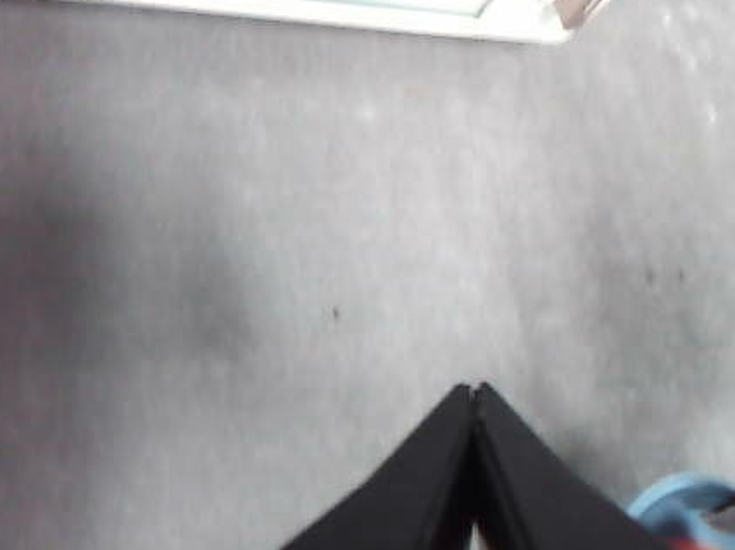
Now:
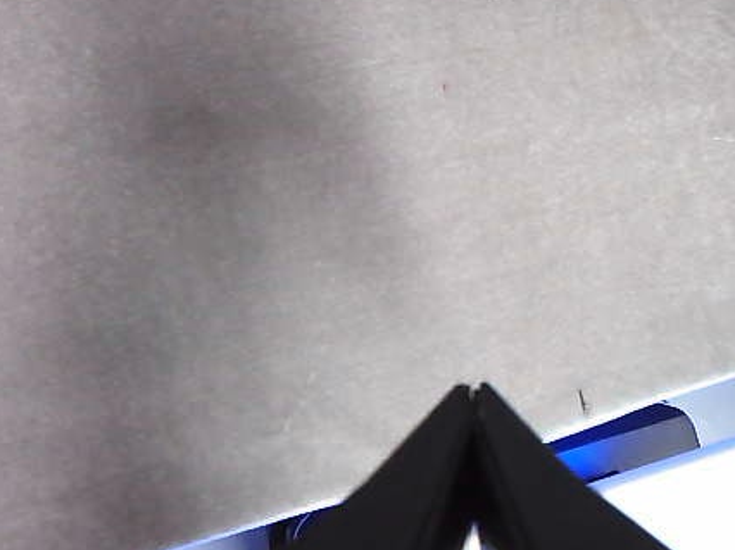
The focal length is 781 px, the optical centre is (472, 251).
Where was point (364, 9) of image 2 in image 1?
[249, 503]
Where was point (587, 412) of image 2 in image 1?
out of view
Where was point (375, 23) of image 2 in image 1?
[259, 519]
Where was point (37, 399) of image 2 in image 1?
out of view
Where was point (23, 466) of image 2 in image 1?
out of view
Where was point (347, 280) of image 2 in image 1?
out of view
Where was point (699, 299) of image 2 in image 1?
out of view
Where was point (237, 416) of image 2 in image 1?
out of view
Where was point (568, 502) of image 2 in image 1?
on the gripper
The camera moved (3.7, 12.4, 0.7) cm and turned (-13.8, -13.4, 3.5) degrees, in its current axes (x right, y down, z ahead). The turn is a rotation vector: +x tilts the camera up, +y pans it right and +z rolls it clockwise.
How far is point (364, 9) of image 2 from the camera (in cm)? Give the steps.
Match in image 1: (249, 503)
Lens distortion: small
Without the rotation = (249, 503) rotated by (13.8, 13.4, -3.5) degrees = (453, 308)
Disparity in y = 308 - 9 = 299 px
Pixels from centre = 308 - 251 = 57 px
Depth = (focal length × move down - pixels from centre × move ahead) / disparity = (781 × 12.4 - 57 × 0.7) / 299 = (9684.4 - 39.9) / 299 = 9644.5 / 299 = 32.3 cm
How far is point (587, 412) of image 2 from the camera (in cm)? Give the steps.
Match in image 1: out of view, so can't triangulate
Depth ≈ 32.0 cm
